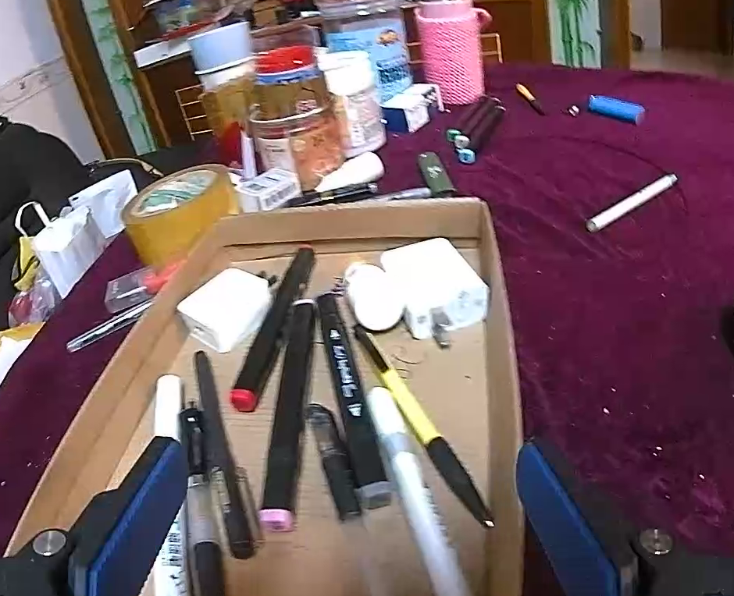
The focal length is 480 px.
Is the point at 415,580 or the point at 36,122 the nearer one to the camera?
the point at 415,580

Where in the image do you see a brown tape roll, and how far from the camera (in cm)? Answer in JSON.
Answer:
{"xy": [179, 214], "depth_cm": 37.2}

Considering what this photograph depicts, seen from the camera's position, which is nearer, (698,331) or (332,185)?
(698,331)

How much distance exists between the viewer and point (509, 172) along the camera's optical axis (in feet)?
1.385

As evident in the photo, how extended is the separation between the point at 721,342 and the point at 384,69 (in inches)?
18.29

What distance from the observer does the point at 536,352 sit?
252mm

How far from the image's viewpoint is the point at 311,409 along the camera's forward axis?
22.8 cm

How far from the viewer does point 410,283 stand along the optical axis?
271 mm

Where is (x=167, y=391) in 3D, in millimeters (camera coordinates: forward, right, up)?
(253, -113, -53)

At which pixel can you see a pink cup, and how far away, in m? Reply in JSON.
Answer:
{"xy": [449, 46], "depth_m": 0.536}

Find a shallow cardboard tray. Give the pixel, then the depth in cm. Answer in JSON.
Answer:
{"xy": [500, 284], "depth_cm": 24.2}

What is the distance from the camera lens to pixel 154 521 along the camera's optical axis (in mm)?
86

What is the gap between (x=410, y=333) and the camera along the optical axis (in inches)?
10.76

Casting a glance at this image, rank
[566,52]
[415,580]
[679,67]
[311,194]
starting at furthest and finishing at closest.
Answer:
[679,67], [566,52], [311,194], [415,580]

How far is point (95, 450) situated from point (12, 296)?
103.9cm

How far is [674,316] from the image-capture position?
0.251 metres

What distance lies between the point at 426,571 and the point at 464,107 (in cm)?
55.0

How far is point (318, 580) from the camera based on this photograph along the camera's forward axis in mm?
167

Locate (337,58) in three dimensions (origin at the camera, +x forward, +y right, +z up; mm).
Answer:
(477, -30, 261)

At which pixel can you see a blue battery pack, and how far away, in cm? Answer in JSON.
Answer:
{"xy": [617, 108], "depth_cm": 49.6}

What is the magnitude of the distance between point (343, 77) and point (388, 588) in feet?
1.443
